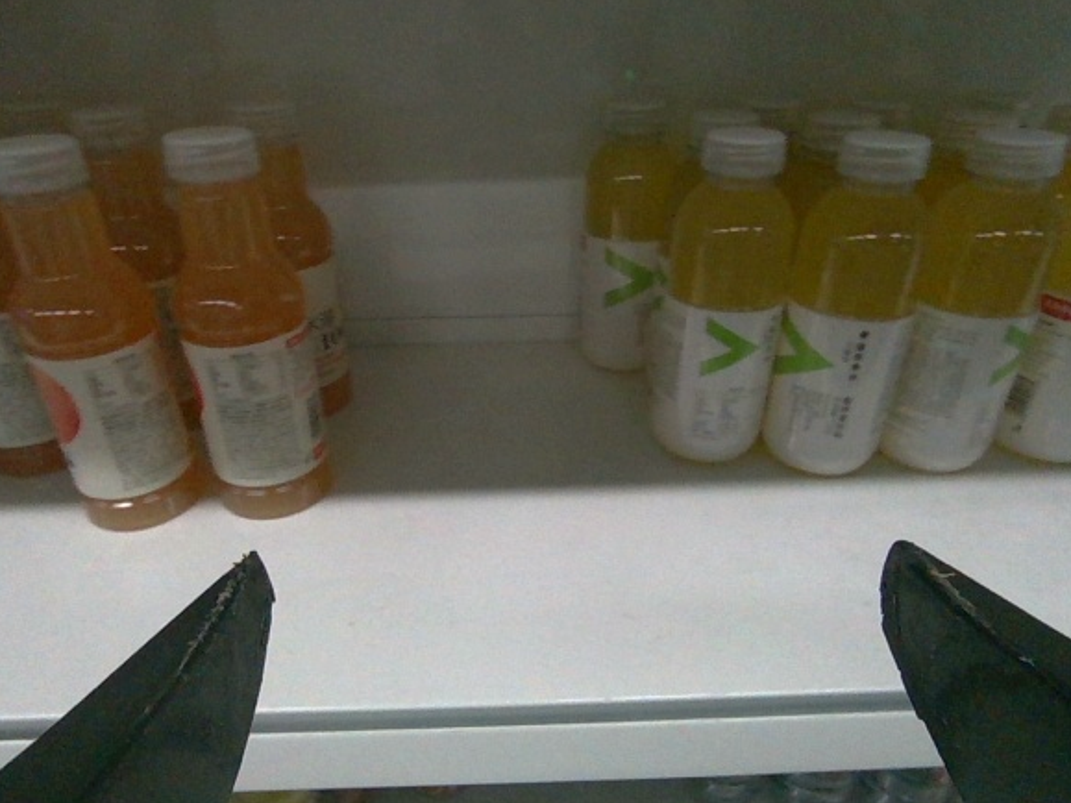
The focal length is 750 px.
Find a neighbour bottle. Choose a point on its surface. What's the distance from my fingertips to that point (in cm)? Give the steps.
Where the fingertips would meet: pixel (568, 597), depth ≈ 10.0 cm
Neighbour bottle: pixel (82, 306), depth ≈ 34.2 cm
Forward = object depth − fingertip depth = 34.2 − 10.0 = 24.2 cm
Right of the fingertips ≈ -20.2 cm
Down from the fingertips ≈ -7.9 cm
Total distance = √(forward² + right² + down²) = √(24.2² + (-20.2)² + (-7.9)²) = 32.5 cm
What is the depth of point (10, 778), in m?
0.06
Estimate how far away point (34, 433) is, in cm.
42.6
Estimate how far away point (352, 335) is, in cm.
58.1
